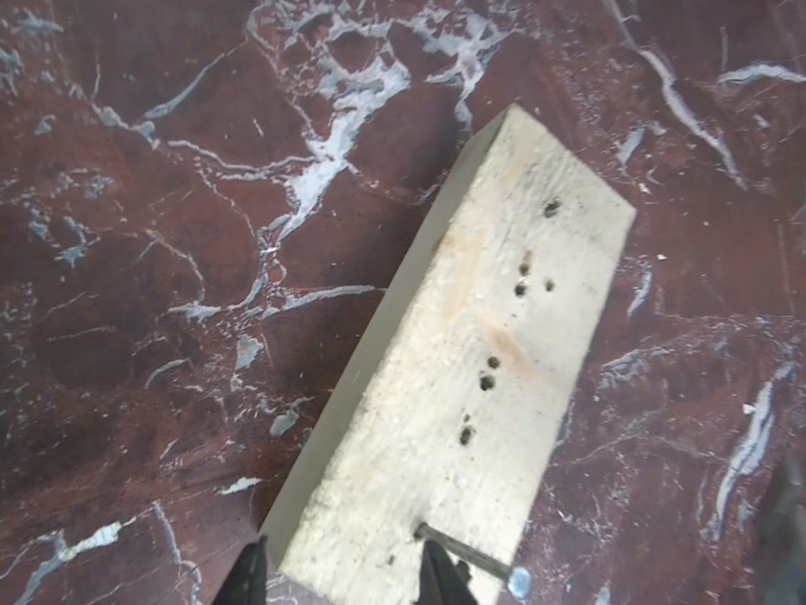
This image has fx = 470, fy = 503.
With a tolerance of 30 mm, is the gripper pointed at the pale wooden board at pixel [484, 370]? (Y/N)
N
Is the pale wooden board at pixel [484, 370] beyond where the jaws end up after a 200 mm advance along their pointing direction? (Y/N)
N
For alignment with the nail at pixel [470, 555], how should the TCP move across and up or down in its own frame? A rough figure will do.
right: 45 mm, then down: 64 mm
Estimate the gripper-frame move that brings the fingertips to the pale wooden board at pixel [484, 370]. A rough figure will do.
right: 56 mm, then down: 20 mm, then forward: 90 mm
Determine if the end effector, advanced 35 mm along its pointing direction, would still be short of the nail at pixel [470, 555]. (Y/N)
Y
